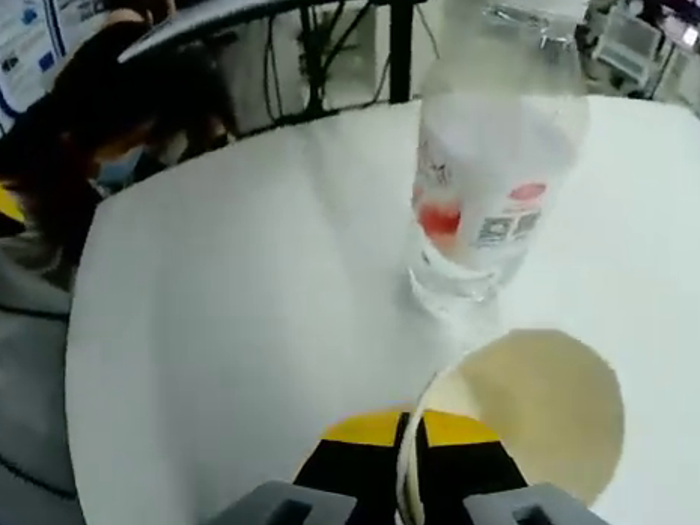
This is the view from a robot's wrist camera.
I want to know how far pixel (470, 452) is from the camera. approx. 6.9 cm
Can you tell me whether pixel (619, 247) or pixel (494, 205) is closer to the camera? pixel (494, 205)
Tell me the distance from the camera to pixel (334, 175). approx. 25.6 cm
the depth at pixel (465, 265)? approx. 12.3 cm
Range to pixel (652, 128)? approx. 30.1 cm
Is pixel (592, 230) more than 37 cm from where the picture was taken? (Y/N) N
Roughly how far is pixel (470, 452) from pixel (334, 175) in the actual scene? approx. 22.7 cm
